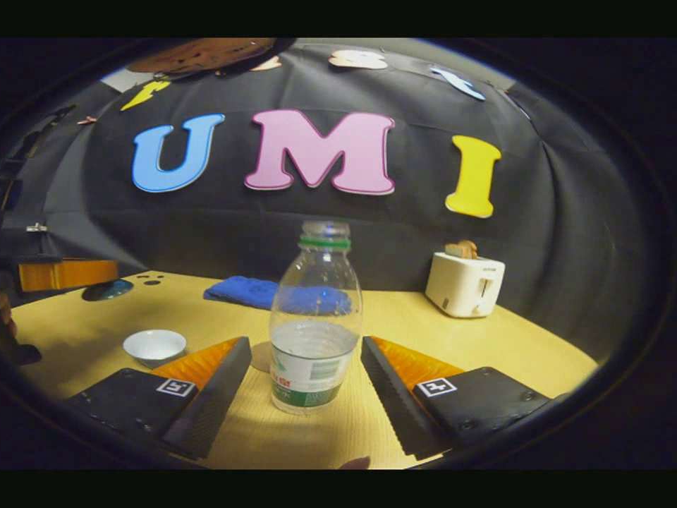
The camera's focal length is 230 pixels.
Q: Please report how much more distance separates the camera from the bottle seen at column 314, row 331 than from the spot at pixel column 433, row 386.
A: 7.2 cm
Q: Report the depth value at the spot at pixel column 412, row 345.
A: 38.6 cm
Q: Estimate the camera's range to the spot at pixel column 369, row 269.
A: 69.5 cm
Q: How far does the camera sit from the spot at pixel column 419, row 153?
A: 60.2 cm
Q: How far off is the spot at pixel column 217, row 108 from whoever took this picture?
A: 48.0 cm
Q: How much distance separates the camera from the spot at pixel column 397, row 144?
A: 59.0 cm
